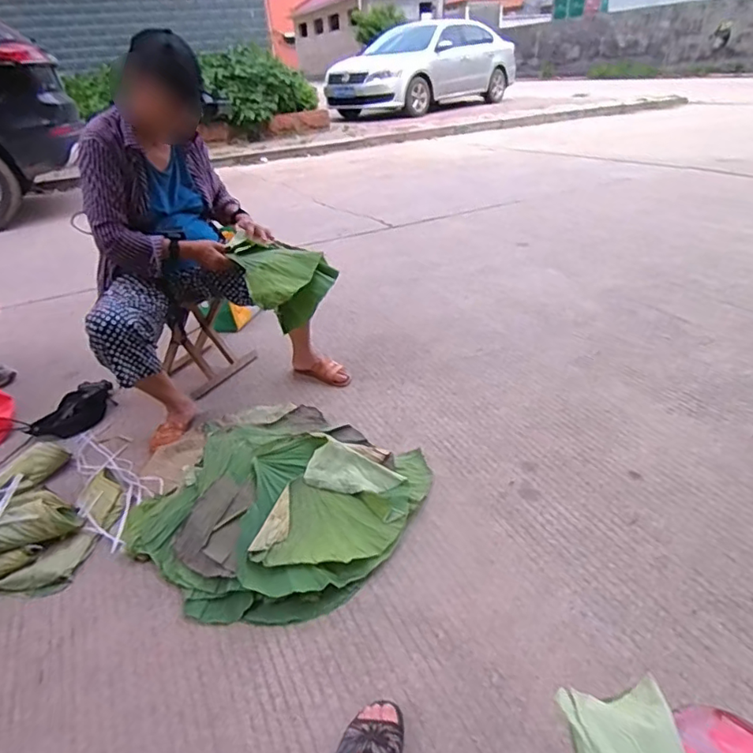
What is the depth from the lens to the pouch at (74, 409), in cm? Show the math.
Edge pixels: (32, 436), (111, 382)
Actual span across the view: about 30.8 cm
Span in pixels = sqrt((111 - 32)^2 + (436 - 382)^2) = 96 px
Focal length: about 540 px
Depth = focal length * actual span / span in pixels = 540 * 30.8 / 96 = 173.2 cm
